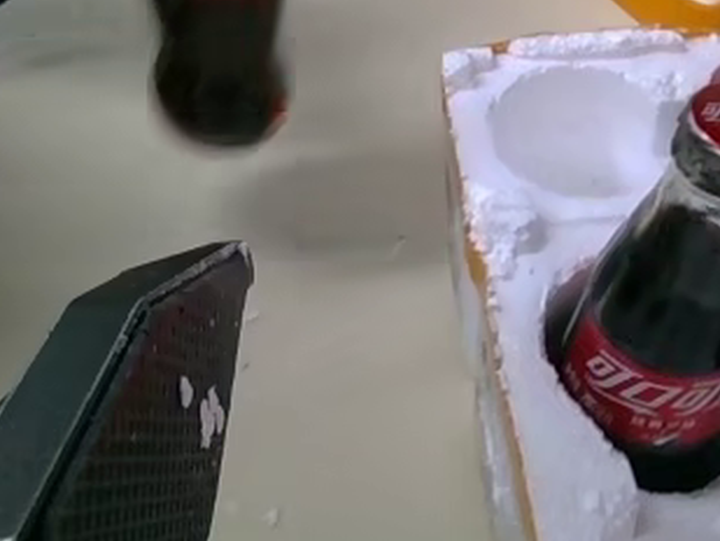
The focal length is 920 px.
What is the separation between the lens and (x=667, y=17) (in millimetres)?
472

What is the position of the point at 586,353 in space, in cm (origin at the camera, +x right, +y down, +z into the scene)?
(6.2, 2.3, 24.9)

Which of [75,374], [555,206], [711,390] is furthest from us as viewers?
[555,206]

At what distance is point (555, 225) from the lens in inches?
11.09

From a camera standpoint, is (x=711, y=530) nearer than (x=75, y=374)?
No

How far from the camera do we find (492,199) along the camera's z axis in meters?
0.285

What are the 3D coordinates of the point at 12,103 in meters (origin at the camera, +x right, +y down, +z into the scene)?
(-0.168, -0.081, 0.459)

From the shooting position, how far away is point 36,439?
64mm

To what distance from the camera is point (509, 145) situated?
31.1cm

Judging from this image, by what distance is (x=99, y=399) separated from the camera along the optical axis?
0.219 feet

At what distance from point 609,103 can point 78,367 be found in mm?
288

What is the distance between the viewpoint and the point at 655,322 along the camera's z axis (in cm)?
22.6

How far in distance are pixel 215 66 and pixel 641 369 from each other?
186 millimetres

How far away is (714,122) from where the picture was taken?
19.0 cm

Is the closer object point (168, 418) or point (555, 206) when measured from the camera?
point (168, 418)

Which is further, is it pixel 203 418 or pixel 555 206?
pixel 555 206

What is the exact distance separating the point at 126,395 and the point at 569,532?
17.5 centimetres

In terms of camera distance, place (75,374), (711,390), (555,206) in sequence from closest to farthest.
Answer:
(75,374) < (711,390) < (555,206)

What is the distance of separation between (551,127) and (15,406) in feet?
0.908

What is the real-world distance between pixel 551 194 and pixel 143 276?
22.2 cm

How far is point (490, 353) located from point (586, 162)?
0.293 ft

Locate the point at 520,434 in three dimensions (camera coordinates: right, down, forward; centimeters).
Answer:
(4.2, 4.2, 23.9)

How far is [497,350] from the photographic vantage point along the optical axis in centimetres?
25.6
